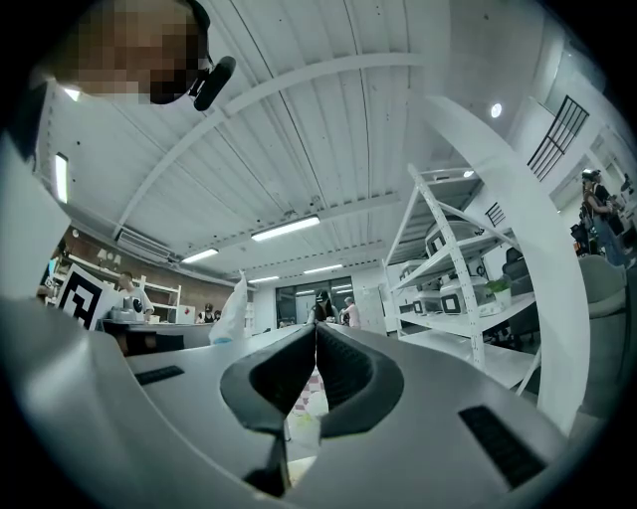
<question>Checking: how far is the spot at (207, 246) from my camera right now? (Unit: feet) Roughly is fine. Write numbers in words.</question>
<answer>Eleven feet.</answer>
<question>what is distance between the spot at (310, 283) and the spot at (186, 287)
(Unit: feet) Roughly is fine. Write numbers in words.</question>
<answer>Thirteen feet.</answer>
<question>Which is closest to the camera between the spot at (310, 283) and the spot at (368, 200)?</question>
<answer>The spot at (368, 200).</answer>
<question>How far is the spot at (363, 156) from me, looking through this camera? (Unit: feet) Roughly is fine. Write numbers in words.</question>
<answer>Six feet.</answer>
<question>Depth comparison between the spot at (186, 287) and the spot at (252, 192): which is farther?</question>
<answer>The spot at (186, 287).</answer>
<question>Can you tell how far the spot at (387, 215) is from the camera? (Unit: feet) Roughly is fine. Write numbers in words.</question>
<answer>Ten feet.</answer>
